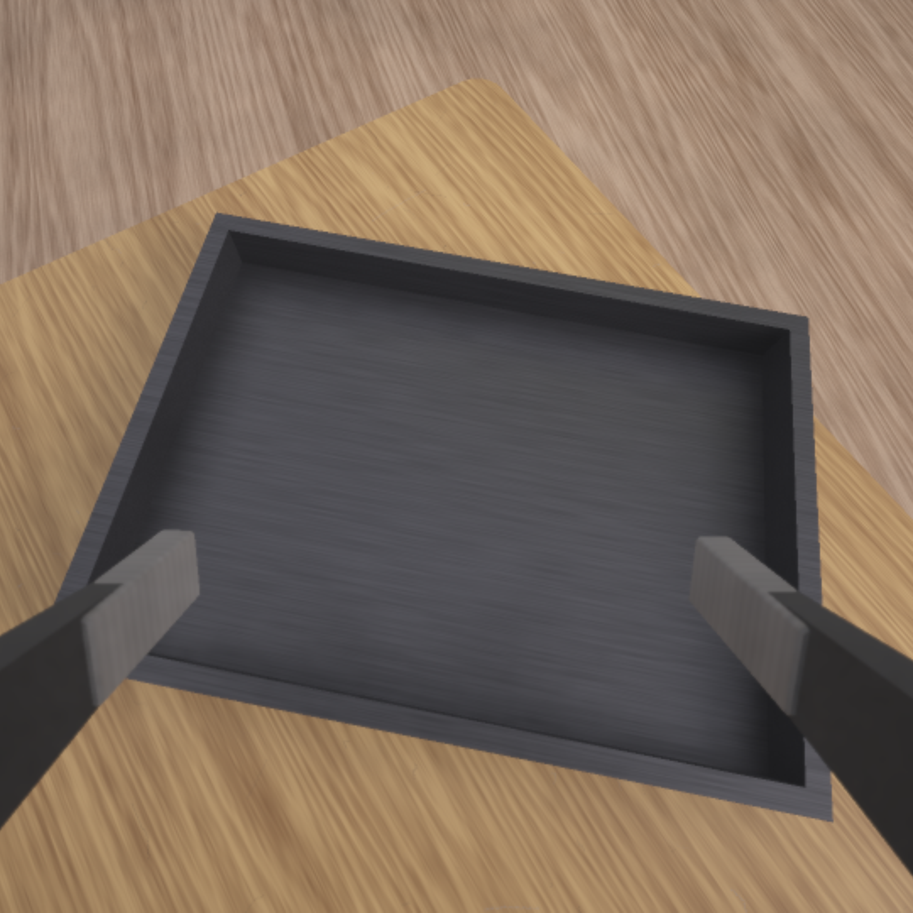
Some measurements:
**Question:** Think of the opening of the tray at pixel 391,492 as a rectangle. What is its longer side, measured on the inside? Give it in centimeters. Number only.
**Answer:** 16.8

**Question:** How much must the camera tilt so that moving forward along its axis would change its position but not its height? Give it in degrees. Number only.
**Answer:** 69

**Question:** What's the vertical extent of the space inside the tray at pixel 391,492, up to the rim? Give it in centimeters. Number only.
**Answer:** 1.5

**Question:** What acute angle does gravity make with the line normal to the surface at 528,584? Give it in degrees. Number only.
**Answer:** 0

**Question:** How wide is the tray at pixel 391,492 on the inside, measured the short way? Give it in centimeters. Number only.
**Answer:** 11.9

